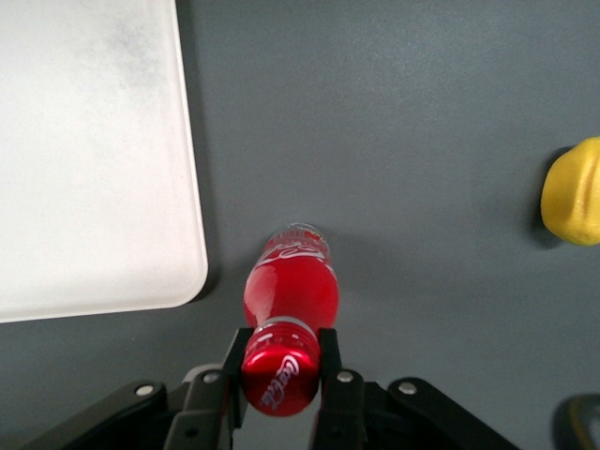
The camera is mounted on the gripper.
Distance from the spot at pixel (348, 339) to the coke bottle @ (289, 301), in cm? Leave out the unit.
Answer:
17
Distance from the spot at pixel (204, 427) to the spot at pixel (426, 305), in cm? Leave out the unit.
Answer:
26
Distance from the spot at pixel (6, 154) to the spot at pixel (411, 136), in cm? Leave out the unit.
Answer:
31
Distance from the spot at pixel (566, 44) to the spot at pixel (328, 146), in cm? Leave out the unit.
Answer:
20
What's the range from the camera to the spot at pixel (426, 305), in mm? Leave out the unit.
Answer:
311
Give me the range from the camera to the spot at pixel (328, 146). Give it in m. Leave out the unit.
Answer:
0.29
